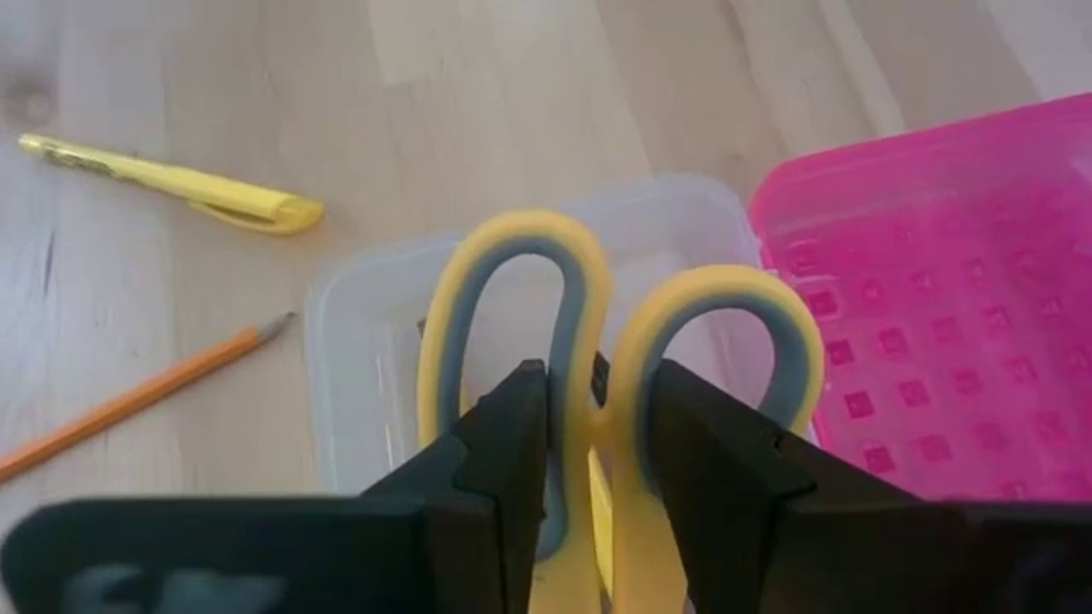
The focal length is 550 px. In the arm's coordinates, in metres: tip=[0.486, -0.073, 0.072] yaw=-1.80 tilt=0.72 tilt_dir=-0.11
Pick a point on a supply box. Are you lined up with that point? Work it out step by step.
Supply box: pixel (369, 341)
Where the gripper would land, going straight down: (599, 399)
Error right in the picture ~ -0.079 m
Error up in the picture ~ 0.034 m
Picture right, in the arm's axes = (cos(yaw), sin(yaw)) = (cos(-1.80), sin(-1.80)) = (-0.227, -0.974)
Picture up, in the arm's axes = (-sin(yaw), cos(yaw)) = (0.974, -0.227)
Move = error right * picture right + error up * picture up = -0.079 * (-0.227, -0.974) + 0.034 * (0.974, -0.227) = (0.051, 0.069) m
New position = tip + move = (0.486, -0.073) + (0.051, 0.069) = (0.537, -0.004) m
Distance to move = sqrt(0.051**2 + 0.069**2) = 0.086 m
Lined up (within 0.02 m)? 0.086 >= 0.02, so no
